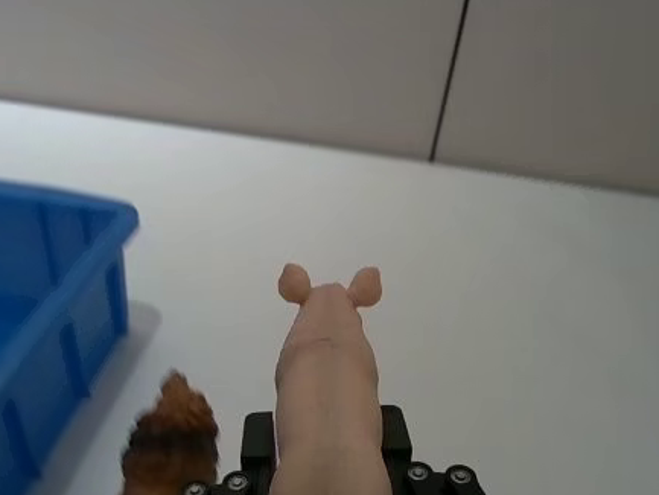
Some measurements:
**Question:** is point 235,9 further away than 0.32 metres from cam
(yes/no)
**Answer:** Yes

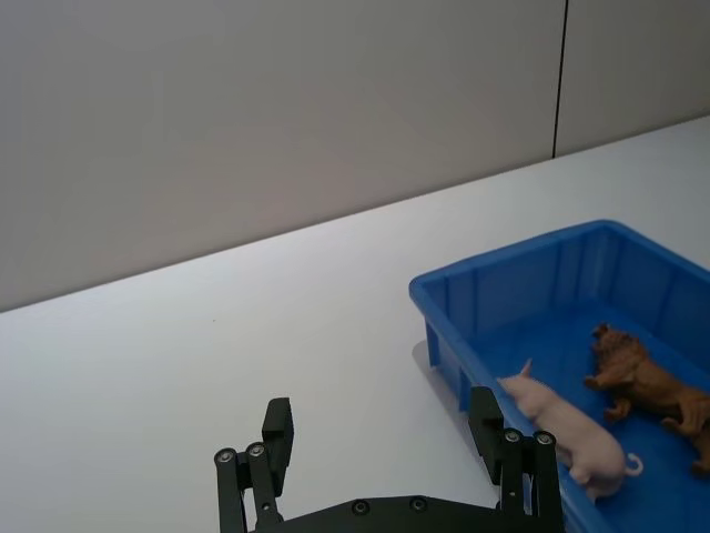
**Question:** is point 291,486 further away than 0.1 metres from cam
(yes/no)
**Answer:** Yes

